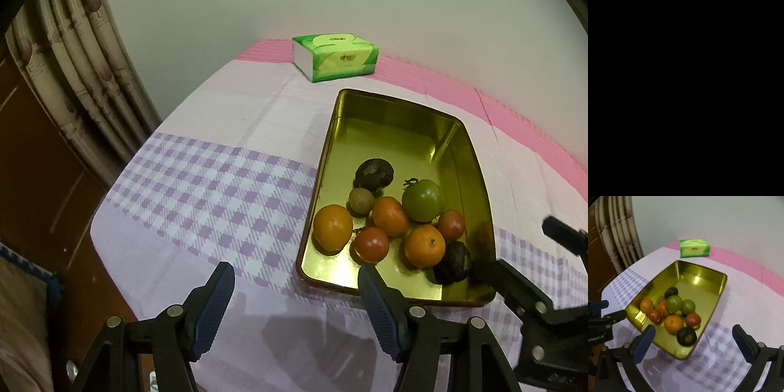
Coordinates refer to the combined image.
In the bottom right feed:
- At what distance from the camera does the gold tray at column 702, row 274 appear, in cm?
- About 28.4 cm from the camera.
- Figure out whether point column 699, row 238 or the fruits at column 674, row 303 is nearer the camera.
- the fruits at column 674, row 303
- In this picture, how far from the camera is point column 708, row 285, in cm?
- 27.4 cm, roughly.
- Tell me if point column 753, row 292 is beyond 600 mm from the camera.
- no
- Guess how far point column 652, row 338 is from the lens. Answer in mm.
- I'd estimate 95 mm.
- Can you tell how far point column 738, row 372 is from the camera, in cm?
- About 11.6 cm from the camera.
